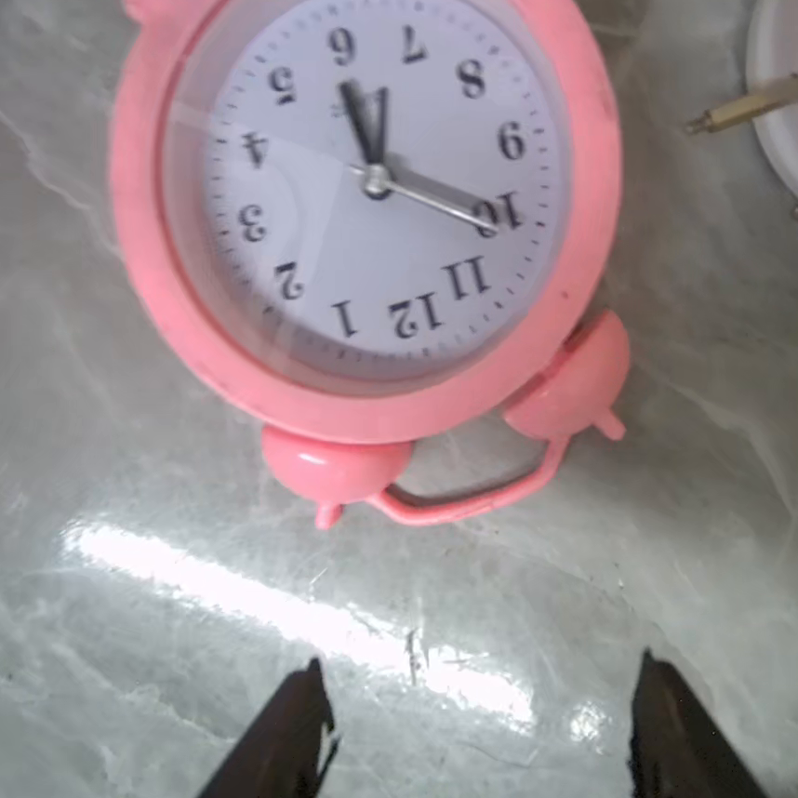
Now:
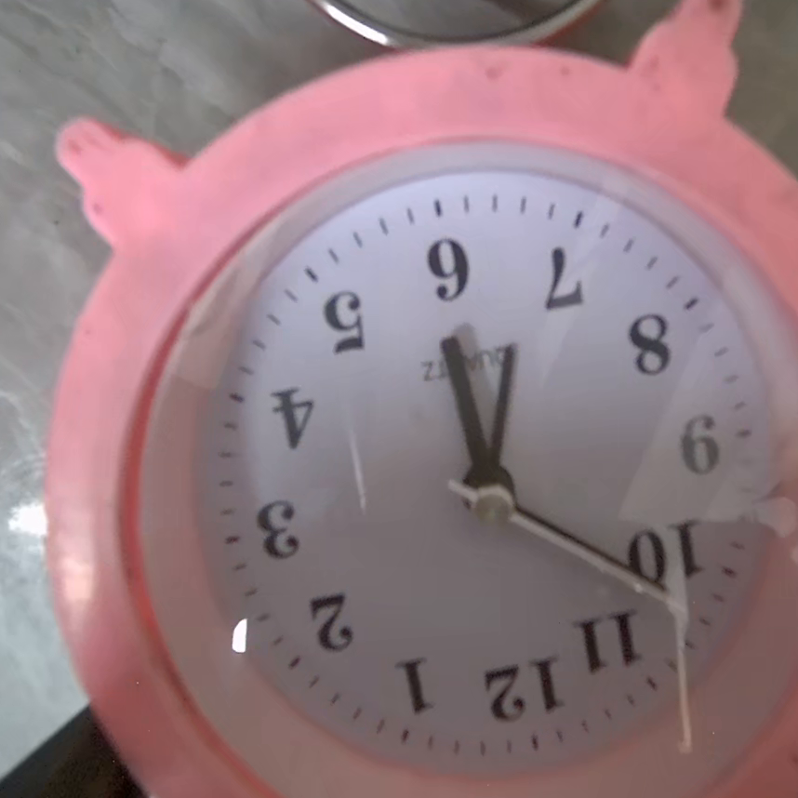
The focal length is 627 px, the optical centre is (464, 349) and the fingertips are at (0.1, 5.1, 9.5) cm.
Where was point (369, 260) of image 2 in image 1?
[293, 46]
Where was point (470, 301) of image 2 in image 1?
[357, 64]
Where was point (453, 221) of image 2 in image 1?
[342, 16]
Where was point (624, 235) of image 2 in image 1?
[447, 12]
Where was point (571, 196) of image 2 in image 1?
out of view
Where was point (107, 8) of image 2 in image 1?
out of view
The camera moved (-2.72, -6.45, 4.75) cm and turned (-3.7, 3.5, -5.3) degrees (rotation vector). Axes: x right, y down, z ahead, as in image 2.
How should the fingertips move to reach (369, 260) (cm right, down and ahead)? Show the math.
Same point in image 1: (293, 46)
Lens distortion: small, but non-square pixels can throw off triangulation
Depth by eye: about 7.8 cm
Right of the camera = (x - centre x) * depth / focal length = (369 - 464) * 7.8 / 627 = -1.2 cm
Down from the camera = (y - centre y) * depth / focal length = (260 - 349) * 7.8 / 627 = -1.1 cm
Offset = (right, down, depth) - fingertips = (-1.2, -1.1, 7.8) - (0.1, 5.1, 9.5) = (-1.3, -6.2, -1.7) cm
Is that point where the fingertips would close? no
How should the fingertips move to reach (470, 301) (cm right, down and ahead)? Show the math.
Same point in image 1: (357, 64)
Lens distortion: small, but non-square pixels can throw off triangulation
Depth by eye: about 7.9 cm
Right of the camera = (x - centre x) * depth / focal length = (470 - 464) * 7.9 / 627 = 0.1 cm
Down from the camera = (y - centre y) * depth / focal length = (301 - 349) * 7.9 / 627 = -0.6 cm
Offset = (right, down, depth) - fingertips = (0.1, -0.6, 7.9) - (0.1, 5.1, 9.5) = (0.0, -5.7, -1.6) cm
Is that point where the fingertips would close? no
